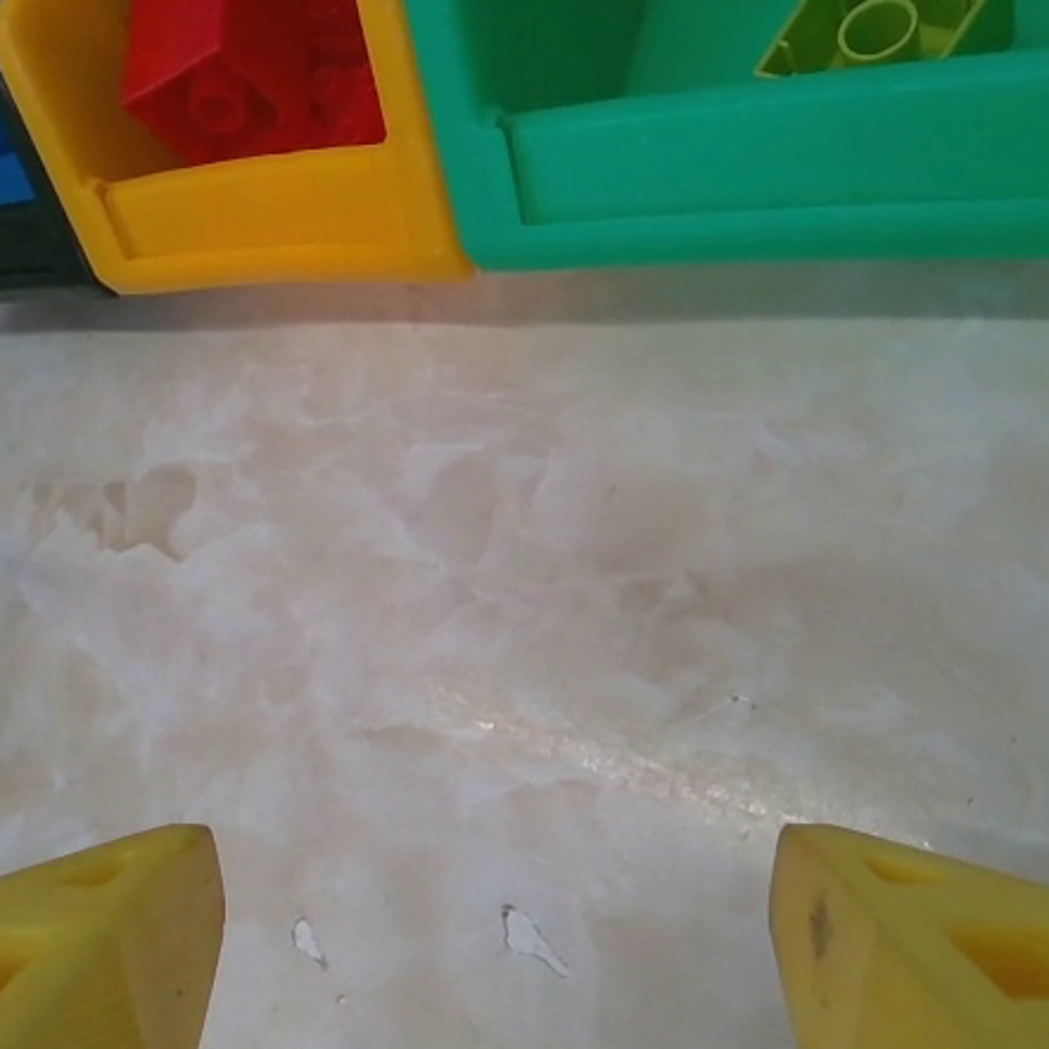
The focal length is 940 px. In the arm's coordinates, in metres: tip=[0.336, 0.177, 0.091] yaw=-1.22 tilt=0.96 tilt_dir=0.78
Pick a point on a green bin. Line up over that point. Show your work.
Green bin: at (800, 157)
Where the gripper would land: (738, 882)
Gap right in the picture: about 0.034 m
Gap up in the picture: about 0.106 m
Picture right, in the arm's axes = (cos(yaw), sin(yaw)) = (cos(-1.22), sin(-1.22)) = (0.344, -0.939)
Picture up, in the arm's axes = (-sin(yaw), cos(yaw)) = (0.939, 0.344)
Move = gap right * picture right + gap up * picture up = 0.034 * (0.344, -0.939) + 0.106 * (0.939, 0.344) = (0.111, 0.005) m
New position = tip + move = (0.336, 0.177) + (0.111, 0.005) = (0.447, 0.182) m
Length of the move = sqrt(0.111^2 + 0.005^2) = 0.111 m
Already lined up (within 0.02 m)? 0.111 >= 0.02, so no
